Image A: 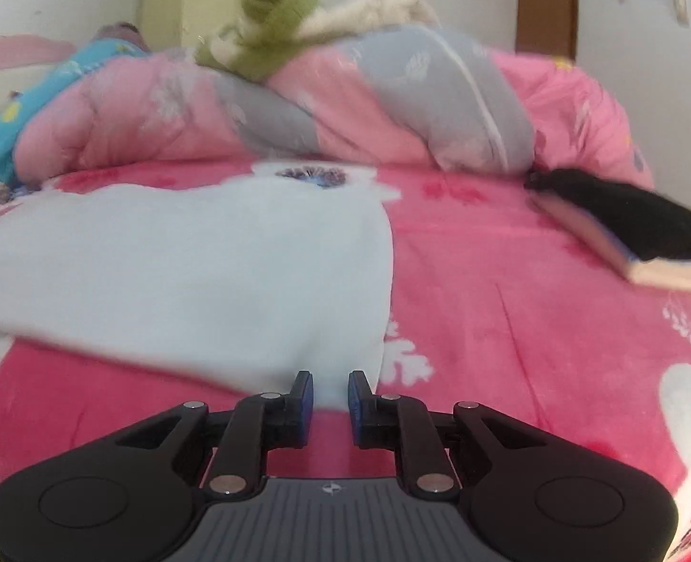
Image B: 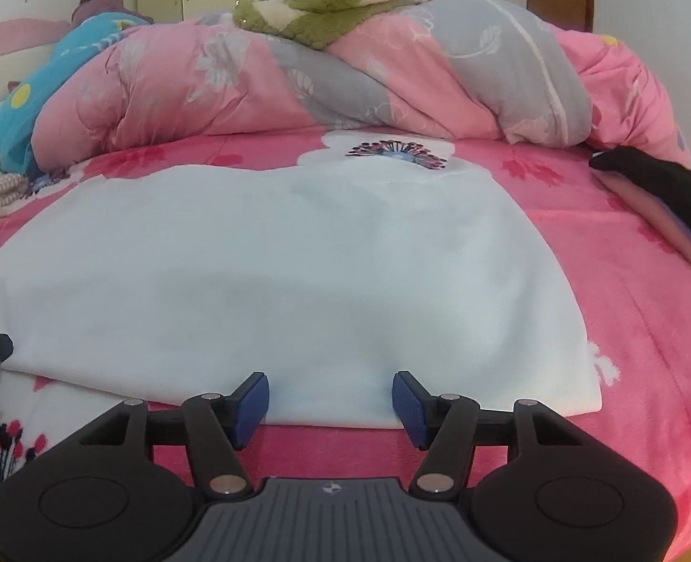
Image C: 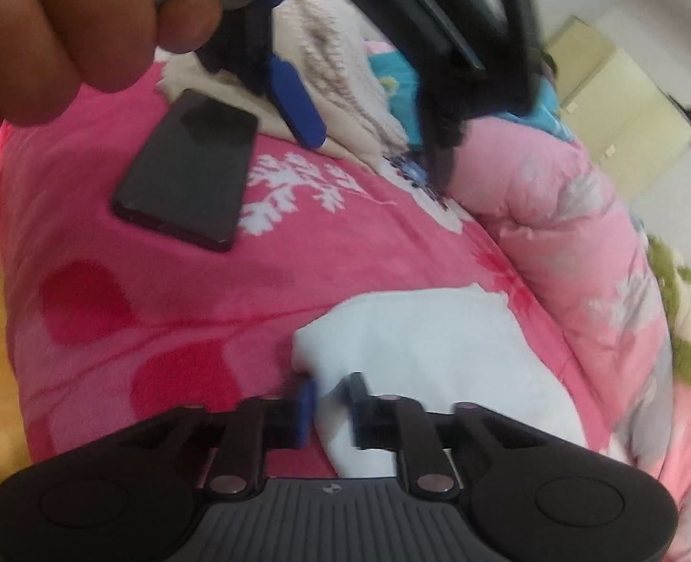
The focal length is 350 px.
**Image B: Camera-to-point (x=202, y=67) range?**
I'd estimate 454mm.

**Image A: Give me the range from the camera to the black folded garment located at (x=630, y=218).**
About 305mm from the camera.

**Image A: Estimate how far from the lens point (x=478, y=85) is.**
Roughly 498mm.

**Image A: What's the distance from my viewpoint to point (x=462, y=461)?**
Point (x=462, y=461) sits about 75mm away.

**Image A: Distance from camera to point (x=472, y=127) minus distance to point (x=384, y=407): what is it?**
My estimate is 434mm.

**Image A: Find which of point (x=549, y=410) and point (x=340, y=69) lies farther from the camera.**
That's point (x=340, y=69).

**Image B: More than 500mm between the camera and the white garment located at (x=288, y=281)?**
No

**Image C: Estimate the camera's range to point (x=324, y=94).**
The depth is 313mm.

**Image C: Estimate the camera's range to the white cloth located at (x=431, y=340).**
Looks like 213mm.

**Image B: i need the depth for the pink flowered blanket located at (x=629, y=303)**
That's 215mm.

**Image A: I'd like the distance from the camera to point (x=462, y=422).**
About 80mm.

